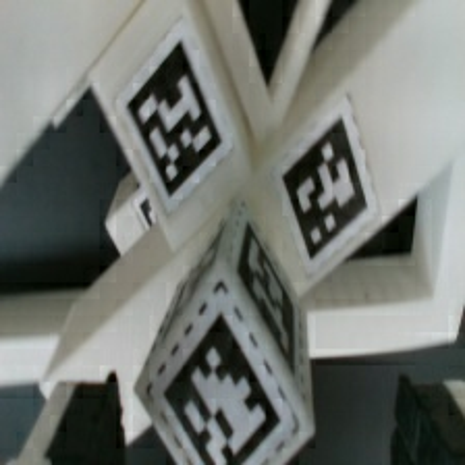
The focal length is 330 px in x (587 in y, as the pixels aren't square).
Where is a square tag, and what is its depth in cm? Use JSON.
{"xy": [324, 185], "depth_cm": 10.1}
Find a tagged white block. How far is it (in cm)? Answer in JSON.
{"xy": [225, 378], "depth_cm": 7.4}
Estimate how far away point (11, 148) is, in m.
0.096
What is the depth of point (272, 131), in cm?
10.3
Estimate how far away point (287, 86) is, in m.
0.100
